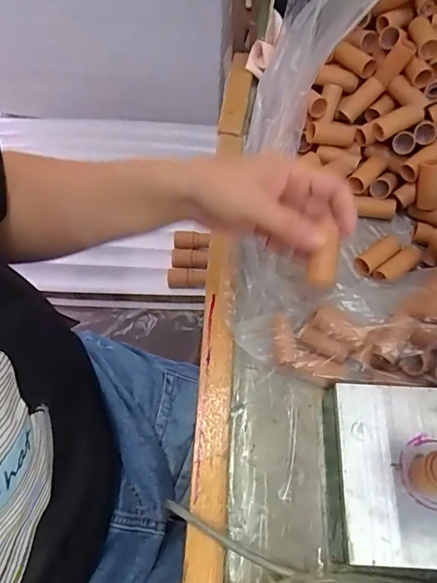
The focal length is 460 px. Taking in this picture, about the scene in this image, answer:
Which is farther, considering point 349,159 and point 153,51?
point 153,51

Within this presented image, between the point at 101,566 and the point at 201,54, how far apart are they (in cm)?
69.6

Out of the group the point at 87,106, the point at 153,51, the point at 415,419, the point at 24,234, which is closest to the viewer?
the point at 415,419

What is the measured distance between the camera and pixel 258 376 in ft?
1.34

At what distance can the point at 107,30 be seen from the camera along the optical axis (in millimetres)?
750

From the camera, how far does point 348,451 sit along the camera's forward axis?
12.97 inches

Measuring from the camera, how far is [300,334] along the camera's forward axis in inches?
15.74

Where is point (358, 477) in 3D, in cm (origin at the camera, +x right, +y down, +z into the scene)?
(9.8, 13.1, 32.1)

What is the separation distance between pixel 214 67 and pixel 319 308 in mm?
507

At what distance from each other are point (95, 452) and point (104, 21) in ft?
2.22

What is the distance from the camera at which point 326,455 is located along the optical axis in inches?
14.80

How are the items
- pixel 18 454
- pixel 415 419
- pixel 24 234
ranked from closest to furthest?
pixel 18 454, pixel 415 419, pixel 24 234

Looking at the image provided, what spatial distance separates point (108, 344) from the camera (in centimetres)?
51.7

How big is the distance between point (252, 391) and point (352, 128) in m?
0.29

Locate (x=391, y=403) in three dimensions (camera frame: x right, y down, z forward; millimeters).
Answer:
(132, 85, 348)

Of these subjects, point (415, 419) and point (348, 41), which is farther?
point (348, 41)

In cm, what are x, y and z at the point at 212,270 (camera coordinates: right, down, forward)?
(-0.6, -1.9, 42.0)

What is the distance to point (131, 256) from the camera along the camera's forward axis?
645mm

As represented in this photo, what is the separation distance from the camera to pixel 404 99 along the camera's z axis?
0.47m

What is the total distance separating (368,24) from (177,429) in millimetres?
463

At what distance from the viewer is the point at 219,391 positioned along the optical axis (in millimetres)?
383

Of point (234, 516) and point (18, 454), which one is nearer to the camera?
point (18, 454)

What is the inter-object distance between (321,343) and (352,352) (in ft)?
0.09
